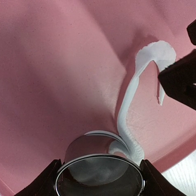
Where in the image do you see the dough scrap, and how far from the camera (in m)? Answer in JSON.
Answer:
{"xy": [128, 102], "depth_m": 0.106}

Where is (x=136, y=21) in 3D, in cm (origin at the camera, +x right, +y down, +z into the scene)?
(3.0, -5.9, 9.3)

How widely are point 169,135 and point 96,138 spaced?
71 millimetres

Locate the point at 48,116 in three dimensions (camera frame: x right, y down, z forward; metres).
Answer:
(-0.038, 0.015, 0.101)

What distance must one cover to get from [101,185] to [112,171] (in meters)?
0.016

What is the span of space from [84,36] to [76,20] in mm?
14

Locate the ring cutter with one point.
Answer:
[97,157]

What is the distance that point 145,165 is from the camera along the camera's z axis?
7.5 centimetres

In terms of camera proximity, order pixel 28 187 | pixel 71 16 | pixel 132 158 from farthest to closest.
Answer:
pixel 132 158, pixel 71 16, pixel 28 187

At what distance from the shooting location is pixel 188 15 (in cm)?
9.6

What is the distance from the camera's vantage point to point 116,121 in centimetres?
10.9

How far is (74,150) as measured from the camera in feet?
0.300

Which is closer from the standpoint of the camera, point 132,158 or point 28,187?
point 28,187

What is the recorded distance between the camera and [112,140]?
0.107m

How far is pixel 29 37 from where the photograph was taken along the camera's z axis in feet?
0.286

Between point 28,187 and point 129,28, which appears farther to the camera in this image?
point 129,28

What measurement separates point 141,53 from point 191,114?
82mm

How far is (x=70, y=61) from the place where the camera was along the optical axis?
95mm

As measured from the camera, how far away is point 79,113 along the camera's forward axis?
0.340 ft
